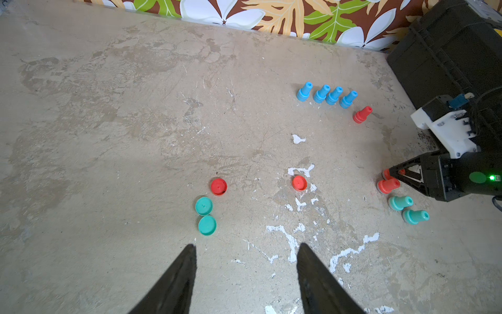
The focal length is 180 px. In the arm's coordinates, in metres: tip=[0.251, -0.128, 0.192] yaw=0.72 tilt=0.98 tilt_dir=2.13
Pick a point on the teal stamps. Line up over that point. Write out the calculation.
Teal stamps: pixel (400, 203)
Going straight down, the gripper lands at: (218, 254)
Error right in the image: about 0.336 m
Error up in the image: about 0.080 m
Image right, in the arm's axes = (cos(yaw), sin(yaw)) = (cos(0.72), sin(0.72)) = (0.752, 0.659)
Image up, in the arm's axes = (-sin(yaw), cos(yaw)) = (-0.659, 0.752)
Move = error right * image right + error up * image up = 0.336 * (0.752, 0.659) + 0.080 * (-0.659, 0.752) = (0.200, 0.282) m
Goal = tip + move = (0.251, -0.128) + (0.200, 0.282) = (0.451, 0.154) m
Distance to move = sqrt(0.200^2 + 0.282^2) = 0.346 m
Lined up before moving (within 0.02 m)? 0.346 >= 0.02, so no
